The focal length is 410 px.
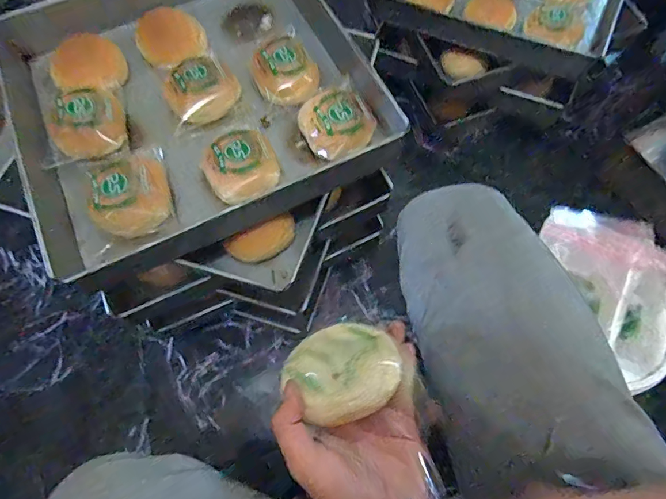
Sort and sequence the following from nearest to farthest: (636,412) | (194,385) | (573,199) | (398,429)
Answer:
(398,429) < (636,412) < (194,385) < (573,199)

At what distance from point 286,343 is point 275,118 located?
40.6 centimetres

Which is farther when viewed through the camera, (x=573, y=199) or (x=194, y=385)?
(x=573, y=199)

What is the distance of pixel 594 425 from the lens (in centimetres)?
36.0

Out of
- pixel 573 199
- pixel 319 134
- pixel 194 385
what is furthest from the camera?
pixel 573 199

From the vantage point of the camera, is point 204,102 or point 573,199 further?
point 573,199

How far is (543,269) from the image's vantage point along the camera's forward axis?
0.41 meters

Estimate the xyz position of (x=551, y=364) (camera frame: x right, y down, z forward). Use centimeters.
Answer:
(20.3, 10.6, 38.3)

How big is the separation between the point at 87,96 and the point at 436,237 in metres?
0.46

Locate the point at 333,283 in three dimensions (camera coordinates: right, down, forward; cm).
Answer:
(0.1, 6.4, 76.8)

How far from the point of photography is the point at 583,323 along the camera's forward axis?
0.39 metres

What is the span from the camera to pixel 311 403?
0.31m

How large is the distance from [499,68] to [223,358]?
2.479ft

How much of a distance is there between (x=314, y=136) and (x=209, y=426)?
534 millimetres

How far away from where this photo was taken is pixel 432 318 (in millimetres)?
427

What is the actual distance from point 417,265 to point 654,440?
0.25m

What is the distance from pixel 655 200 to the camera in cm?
75.6

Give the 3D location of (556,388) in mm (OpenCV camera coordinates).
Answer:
(204, 127, 376)

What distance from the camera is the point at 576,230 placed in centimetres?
63.6

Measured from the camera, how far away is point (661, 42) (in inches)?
44.79

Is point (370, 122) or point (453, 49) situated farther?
point (453, 49)

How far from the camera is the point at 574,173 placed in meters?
0.84

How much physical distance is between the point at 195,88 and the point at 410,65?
0.50 metres
